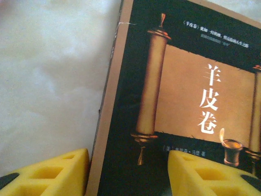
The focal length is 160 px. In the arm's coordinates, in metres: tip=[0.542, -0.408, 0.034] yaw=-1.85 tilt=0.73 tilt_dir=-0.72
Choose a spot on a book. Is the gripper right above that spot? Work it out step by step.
Book: at (183, 102)
Spot straight below the gripper: (129, 157)
Gap right in the picture ≈ 0.033 m
Gap up in the picture ≈ 0.033 m
Picture right, in the arm's axes = (cos(yaw), sin(yaw)) = (cos(-1.85), sin(-1.85)) = (-0.276, -0.961)
Picture up, in the arm's axes = (-sin(yaw), cos(yaw)) = (0.961, -0.276)
Move = gap right · picture right + gap up · picture up = 0.033 · (-0.276, -0.961) + 0.033 · (0.961, -0.276) = (0.023, -0.041) m
New position = tip + move = (0.542, -0.408) + (0.023, -0.041) = (0.565, -0.449) m
Length of the move = √(0.023² + (-0.041)²) = 0.047 m
Lined up (within 0.02 m)? 0.047 ≥ 0.02, so no
